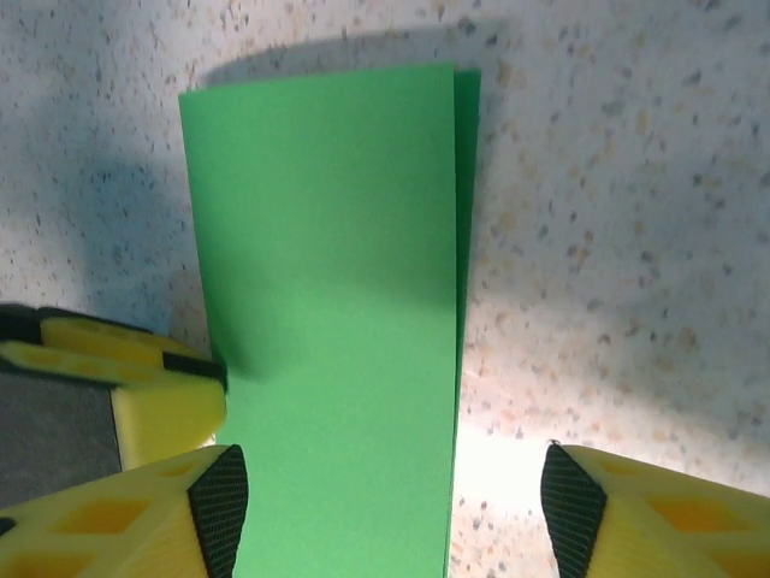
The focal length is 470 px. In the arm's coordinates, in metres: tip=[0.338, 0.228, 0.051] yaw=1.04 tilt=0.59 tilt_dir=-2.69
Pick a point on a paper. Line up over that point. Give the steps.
Paper: pixel (331, 265)
Going straight down, the gripper lands at: (467, 400)
Gap right in the picture ≈ -0.043 m
Gap up in the picture ≈ 0.036 m
Picture right, in the arm's axes = (cos(yaw), sin(yaw)) = (cos(1.04), sin(1.04)) = (0.506, 0.862)
Picture up, in the arm's axes = (-sin(yaw), cos(yaw)) = (-0.862, 0.506)
Move = gap right · picture right + gap up · picture up = -0.043 · (0.506, 0.862) + 0.036 · (-0.862, 0.506) = (-0.053, -0.019) m
Target = tip + move = (0.338, 0.228) + (-0.053, -0.019) = (0.285, 0.209) m
Distance to move = √((-0.053)² + (-0.019)²) = 0.056 m
Lined up before the move (within 0.02 m)? 0.056 ≥ 0.02, so no
